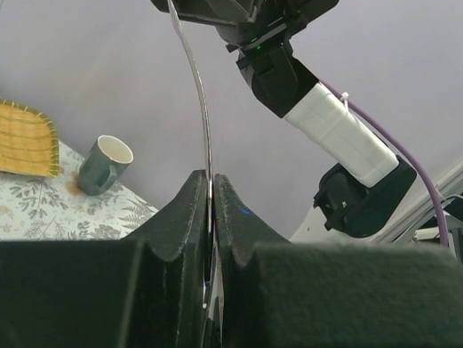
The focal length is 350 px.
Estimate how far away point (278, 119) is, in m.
0.799
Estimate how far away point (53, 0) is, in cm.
75.9
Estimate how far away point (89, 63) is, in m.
0.796
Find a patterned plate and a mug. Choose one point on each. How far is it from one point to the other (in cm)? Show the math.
Patterned plate: pixel (16, 138), depth ≈ 70.7 cm
Mug: pixel (110, 156), depth ≈ 71.3 cm
Offset across the image ≈ 19.6 cm
Depth offset = 71.3 - 70.7 = 0.6 cm
Distance = √(offset across the image² + depth offset²) = √(19.6² + 0.6²) = 19.6 cm
